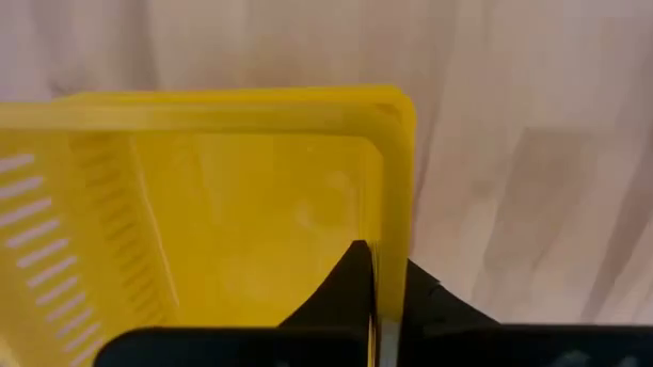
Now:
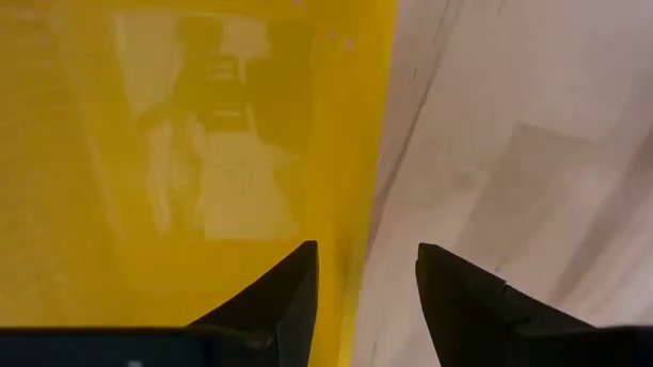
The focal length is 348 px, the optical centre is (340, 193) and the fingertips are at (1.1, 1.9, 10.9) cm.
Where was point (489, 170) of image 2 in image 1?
[506, 174]
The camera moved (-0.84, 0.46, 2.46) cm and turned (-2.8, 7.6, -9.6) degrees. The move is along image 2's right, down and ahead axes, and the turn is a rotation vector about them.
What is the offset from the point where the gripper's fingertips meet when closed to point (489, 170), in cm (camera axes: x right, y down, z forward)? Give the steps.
In image 1: (506, 174)
Lens distortion: small
Corrected for the turn = (506, 174) rotated by (2.8, -7.6, 9.6) degrees = (455, 181)
Shift in x = 455 − 489 = -34 px
Pixels from centre = 455 − 340 = 115 px
Depth = (focal length × move right − pixels from centre × move ahead) ÷ shift = (348 × (-0.84) − 115 × 2.46) ÷ (-34) = (-292.32 − 282.9) ÷ (-34) = -575.22 ÷ (-34) = 16.9 cm
Right of the camera = (x − centre x) × depth ÷ focal length = (489 − 340) × 16.9 ÷ 348 = 7.2 cm
Down from the camera = (y − centre y) × depth ÷ focal length = (170 − 193) × 16.9 ÷ 348 = -1.1 cm
Offset = (right, down, depth) − fingertips = (7.2, -1.1, 16.9) − (1.1, 1.9, 10.9) = (6.1, -3.0, 6.0) cm
If I closed now, would that point be between the fingertips? no
